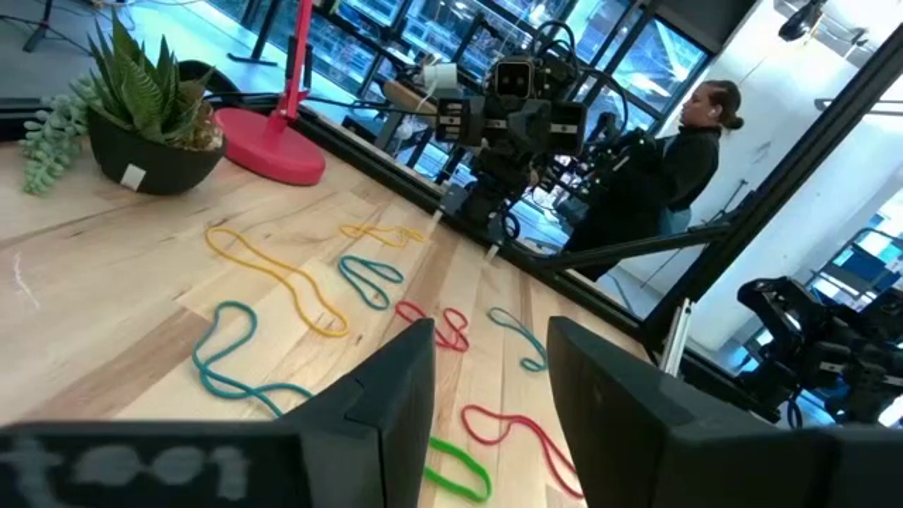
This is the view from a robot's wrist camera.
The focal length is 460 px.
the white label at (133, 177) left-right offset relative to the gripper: Left by 27.4 cm.
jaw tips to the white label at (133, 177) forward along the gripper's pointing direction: 27.4 cm.
